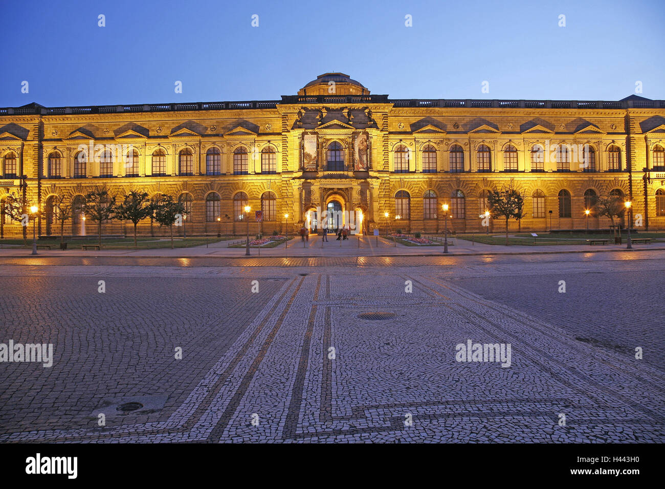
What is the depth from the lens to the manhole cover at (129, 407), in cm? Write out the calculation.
Edges: (116, 410), (142, 403)
Physical size parallel to the image plane ~ 28.2 cm
Apparent size = sqrt((142 - 116)**2 + (410 - 403)**2) = 27 px
Focal length ~ 440 px
Depth = focal length * physical size / apparent size = 440 * 28.2 / 27 = 459.6 cm
